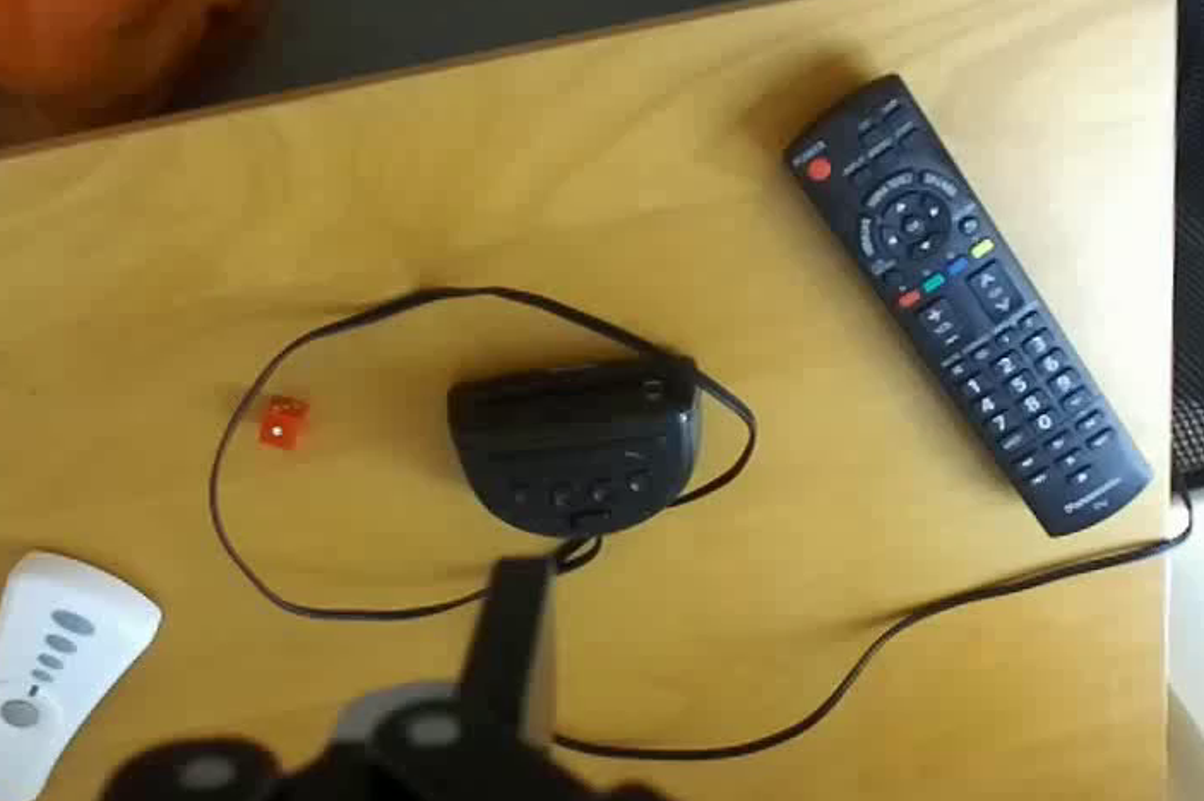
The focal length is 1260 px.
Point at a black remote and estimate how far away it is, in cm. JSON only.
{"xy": [973, 310], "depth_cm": 50.8}
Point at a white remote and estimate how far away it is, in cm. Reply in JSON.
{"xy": [43, 676], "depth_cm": 55.3}
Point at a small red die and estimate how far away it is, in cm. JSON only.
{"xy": [283, 421], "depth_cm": 52.3}
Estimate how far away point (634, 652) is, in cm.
60.1
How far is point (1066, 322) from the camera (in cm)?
53.7
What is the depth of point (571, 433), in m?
0.50
